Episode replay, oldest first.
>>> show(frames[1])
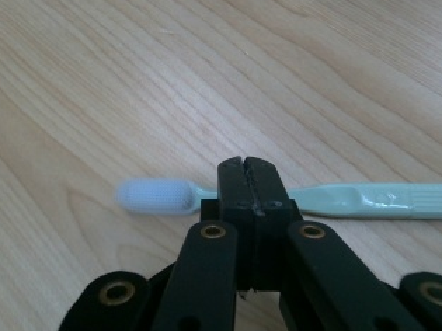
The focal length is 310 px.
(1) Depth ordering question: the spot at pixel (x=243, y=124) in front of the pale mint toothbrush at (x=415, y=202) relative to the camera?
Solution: nope
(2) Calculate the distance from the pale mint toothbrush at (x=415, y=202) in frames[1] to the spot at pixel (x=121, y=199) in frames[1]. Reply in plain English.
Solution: My estimate is 10.5 cm.
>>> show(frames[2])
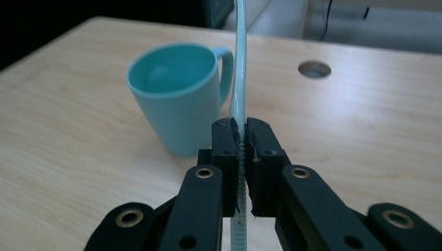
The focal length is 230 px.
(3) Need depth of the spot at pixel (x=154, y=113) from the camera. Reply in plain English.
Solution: About 21.0 cm from the camera.
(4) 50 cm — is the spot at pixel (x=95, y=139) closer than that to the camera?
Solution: yep
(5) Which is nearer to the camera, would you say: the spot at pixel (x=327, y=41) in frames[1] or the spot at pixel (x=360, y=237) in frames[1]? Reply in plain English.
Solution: The spot at pixel (x=360, y=237) in frames[1], it seems.
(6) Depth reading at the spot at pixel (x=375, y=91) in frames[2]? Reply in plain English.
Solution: Roughly 30.9 cm.
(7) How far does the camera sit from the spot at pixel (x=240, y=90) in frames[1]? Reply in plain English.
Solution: Maybe 13.0 cm.
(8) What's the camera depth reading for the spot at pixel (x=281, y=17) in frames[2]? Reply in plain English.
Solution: The spot at pixel (x=281, y=17) in frames[2] sits about 202.6 cm away.
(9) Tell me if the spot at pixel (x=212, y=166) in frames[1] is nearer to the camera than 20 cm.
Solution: yep
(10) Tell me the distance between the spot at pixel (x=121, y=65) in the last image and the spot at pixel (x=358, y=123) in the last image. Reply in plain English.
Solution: They're about 39.1 cm apart.
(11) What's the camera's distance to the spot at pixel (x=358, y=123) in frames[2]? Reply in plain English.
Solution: Close to 27.5 cm.
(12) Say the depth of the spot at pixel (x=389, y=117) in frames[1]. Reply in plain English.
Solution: I'd say 12.2 cm.
